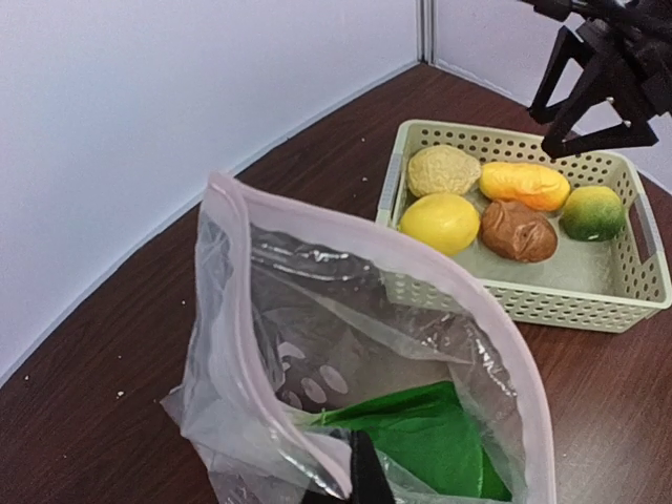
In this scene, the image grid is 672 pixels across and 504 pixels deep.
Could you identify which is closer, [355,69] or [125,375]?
[125,375]

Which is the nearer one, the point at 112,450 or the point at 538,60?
the point at 112,450

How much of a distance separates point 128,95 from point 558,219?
0.553 m

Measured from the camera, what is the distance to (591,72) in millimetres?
152

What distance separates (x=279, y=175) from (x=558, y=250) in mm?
381

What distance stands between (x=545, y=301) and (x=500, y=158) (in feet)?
0.645

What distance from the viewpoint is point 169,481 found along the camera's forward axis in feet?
0.926

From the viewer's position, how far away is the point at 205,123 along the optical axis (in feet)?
1.469

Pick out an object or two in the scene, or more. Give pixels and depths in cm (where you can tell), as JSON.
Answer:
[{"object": "green-yellow round fruit", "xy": [593, 213], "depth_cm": 31.9}, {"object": "pale zipper strip", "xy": [239, 316]}, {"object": "green leafy vegetable", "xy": [441, 442]}]

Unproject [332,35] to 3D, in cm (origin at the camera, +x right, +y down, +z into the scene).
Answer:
(-2.1, -37.0, 49.4)

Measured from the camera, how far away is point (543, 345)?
310 mm

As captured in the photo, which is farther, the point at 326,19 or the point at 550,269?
the point at 326,19

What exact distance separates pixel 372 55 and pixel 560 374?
23.20 inches

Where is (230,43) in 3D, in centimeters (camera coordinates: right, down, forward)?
(-15.5, -29.7, 39.8)

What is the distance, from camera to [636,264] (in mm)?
287

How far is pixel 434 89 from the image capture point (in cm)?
56.7

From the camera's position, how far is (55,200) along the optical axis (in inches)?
13.60

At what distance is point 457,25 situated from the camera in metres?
0.561
